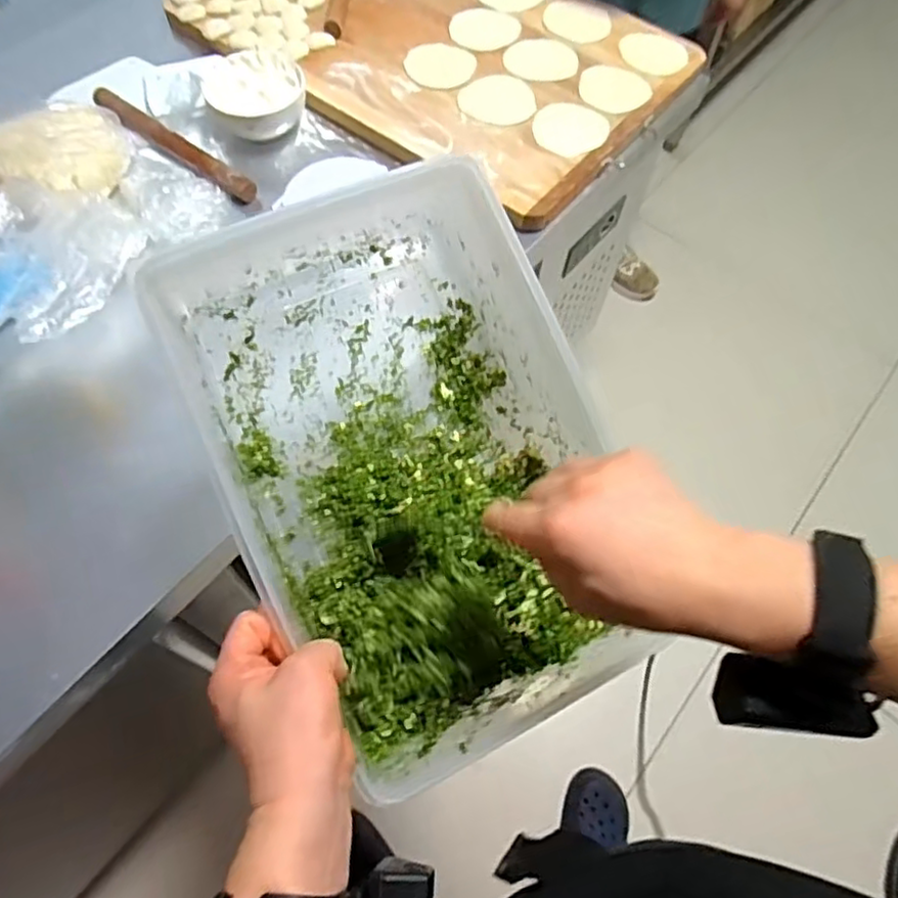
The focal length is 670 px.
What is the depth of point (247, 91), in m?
0.820
